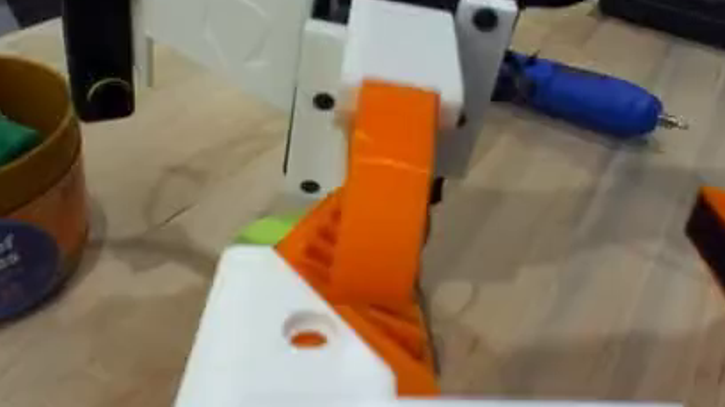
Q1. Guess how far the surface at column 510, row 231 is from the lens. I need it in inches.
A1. It's 16.9 in away.

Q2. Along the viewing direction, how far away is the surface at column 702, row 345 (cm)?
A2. I'd estimate 36.6 cm.

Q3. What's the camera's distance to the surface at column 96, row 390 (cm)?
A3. The surface at column 96, row 390 sits about 32.0 cm away.

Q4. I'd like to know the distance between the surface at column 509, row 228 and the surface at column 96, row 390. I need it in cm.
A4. Estimated: 26.2 cm.

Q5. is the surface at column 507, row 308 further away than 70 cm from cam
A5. No

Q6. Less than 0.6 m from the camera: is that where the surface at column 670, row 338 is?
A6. Yes

